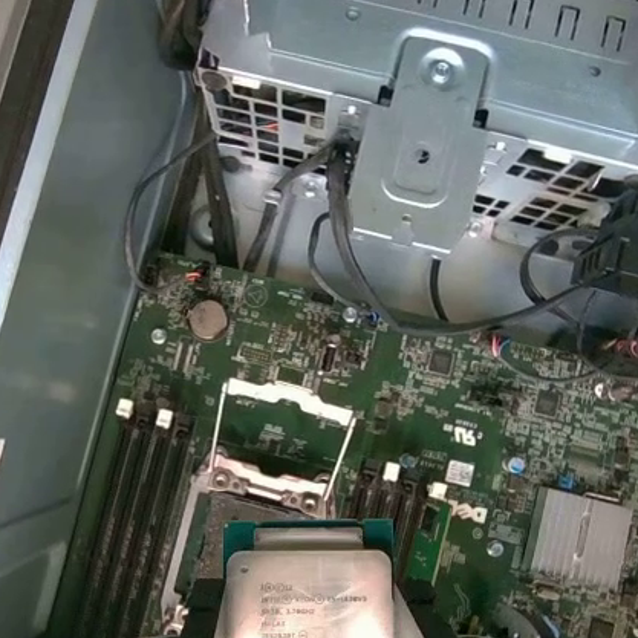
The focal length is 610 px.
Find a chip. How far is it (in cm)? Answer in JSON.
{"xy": [546, 406], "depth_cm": 31.3}
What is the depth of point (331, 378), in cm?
31.6
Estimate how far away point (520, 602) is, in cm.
30.6
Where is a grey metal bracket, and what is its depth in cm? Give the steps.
Location: (413, 192)
Edge pixels: (400, 244), (448, 44)
Span in pixels = √((448 - 400)² + (244 - 44)²) = 206 px
Real span ≈ 8.5 cm
Depth = focal length · real span / span in pixels = 610 · 8.5 / 206 = 25.2 cm
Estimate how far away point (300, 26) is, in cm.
24.5
